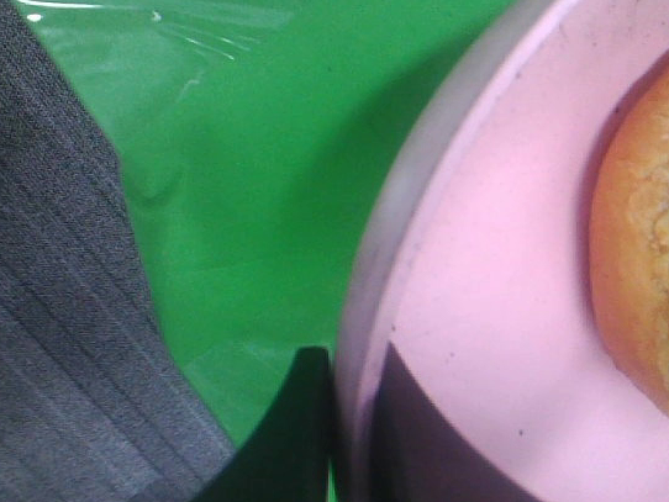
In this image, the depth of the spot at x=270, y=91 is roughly 204 millimetres.
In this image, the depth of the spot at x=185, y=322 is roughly 217 millimetres.
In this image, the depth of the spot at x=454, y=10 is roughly 218 millimetres.
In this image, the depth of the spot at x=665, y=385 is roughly 136 millimetres.
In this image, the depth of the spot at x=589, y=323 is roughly 146 millimetres.
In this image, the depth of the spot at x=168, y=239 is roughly 207 millimetres.
